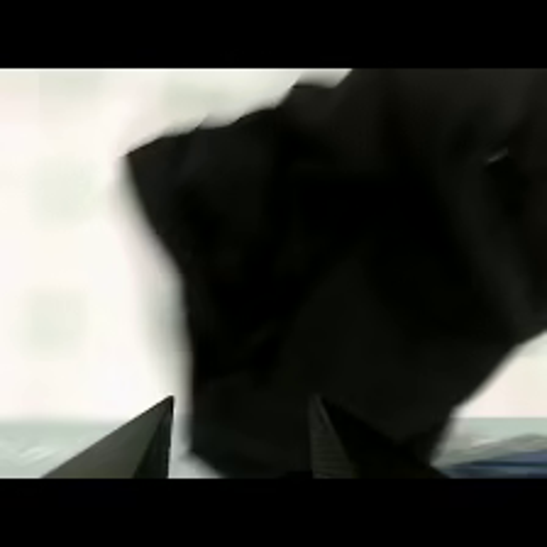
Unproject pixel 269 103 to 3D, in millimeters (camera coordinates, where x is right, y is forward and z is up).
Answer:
(21, 372, 133)

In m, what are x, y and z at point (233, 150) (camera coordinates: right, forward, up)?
(-0.003, 0.356, 0.098)

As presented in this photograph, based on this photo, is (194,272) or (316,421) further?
(194,272)

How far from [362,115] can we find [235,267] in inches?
4.91

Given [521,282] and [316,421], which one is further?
[521,282]

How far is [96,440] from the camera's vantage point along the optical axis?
0.353m

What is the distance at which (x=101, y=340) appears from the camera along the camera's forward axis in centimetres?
35.7

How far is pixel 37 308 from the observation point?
1.167 feet

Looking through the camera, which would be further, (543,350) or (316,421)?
(543,350)

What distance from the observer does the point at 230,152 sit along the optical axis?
0.356m

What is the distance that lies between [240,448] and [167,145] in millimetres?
199

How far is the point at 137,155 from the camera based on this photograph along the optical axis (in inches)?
14.26

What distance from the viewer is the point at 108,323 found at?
0.358 meters

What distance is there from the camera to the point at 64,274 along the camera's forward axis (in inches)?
14.12

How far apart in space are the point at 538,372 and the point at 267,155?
0.758 ft

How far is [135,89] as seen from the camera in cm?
37.0

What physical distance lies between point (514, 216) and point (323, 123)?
134 mm

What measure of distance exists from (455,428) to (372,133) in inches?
7.85

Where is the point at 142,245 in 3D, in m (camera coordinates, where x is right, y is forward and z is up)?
(-0.062, 0.364, 0.038)

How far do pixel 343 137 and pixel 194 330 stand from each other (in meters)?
0.155

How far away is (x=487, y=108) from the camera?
0.352 meters
